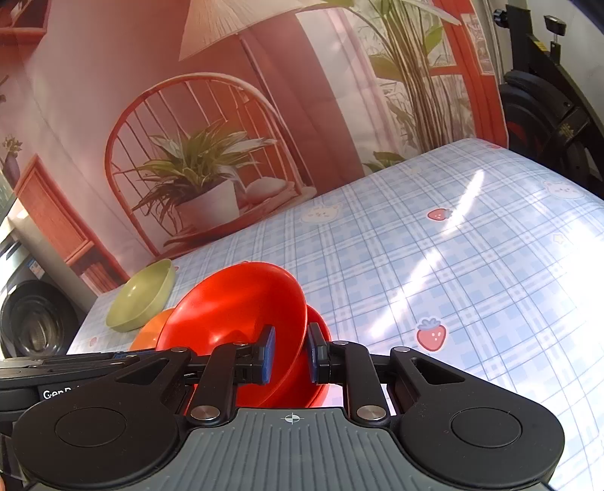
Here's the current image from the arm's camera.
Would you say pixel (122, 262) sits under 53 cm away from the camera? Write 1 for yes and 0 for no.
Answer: 0
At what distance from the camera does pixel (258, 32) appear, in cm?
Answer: 37.7 cm
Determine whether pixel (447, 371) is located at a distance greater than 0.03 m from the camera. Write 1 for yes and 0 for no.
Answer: 1
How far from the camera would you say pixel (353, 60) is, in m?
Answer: 0.419 m
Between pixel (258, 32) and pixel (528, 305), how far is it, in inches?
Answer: 21.8 in
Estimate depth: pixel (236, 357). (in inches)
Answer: 3.5 in
